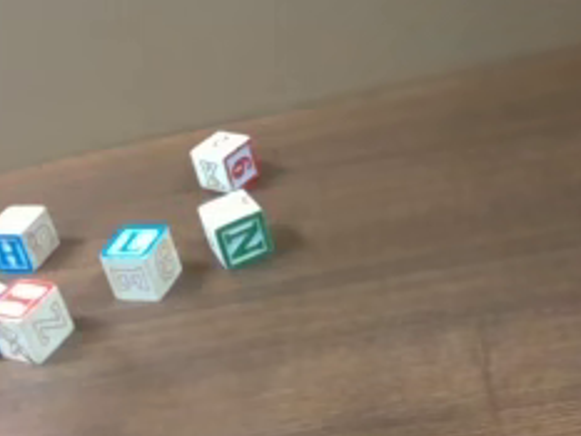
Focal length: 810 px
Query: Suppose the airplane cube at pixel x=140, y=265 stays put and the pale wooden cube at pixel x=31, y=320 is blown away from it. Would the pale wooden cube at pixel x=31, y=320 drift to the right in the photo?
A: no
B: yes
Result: A
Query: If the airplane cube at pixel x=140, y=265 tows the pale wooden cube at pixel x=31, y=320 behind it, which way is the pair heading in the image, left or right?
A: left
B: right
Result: B
